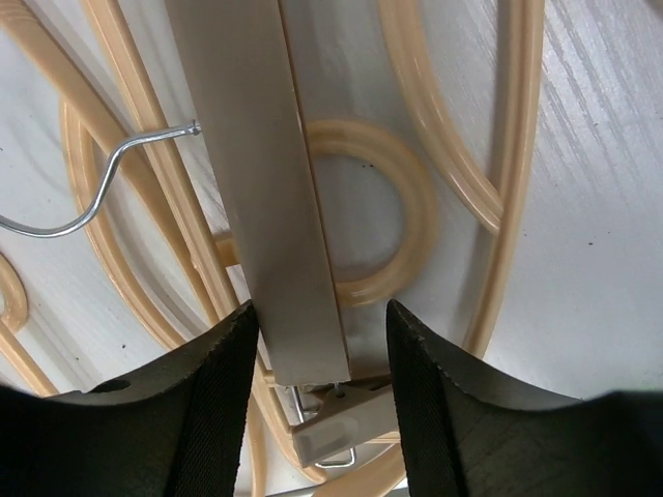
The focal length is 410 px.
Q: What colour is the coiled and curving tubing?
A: The tubing is beige.
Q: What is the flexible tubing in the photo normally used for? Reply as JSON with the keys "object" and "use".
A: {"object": "flexible tubing", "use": "carrying liquids or gases"}
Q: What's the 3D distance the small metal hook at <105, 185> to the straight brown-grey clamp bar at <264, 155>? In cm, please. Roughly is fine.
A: 7 centimetres
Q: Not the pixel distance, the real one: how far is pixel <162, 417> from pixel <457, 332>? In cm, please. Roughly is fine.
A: 11 centimetres
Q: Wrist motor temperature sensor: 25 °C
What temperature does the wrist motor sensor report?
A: 25 °C
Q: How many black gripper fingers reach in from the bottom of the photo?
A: Two fingers
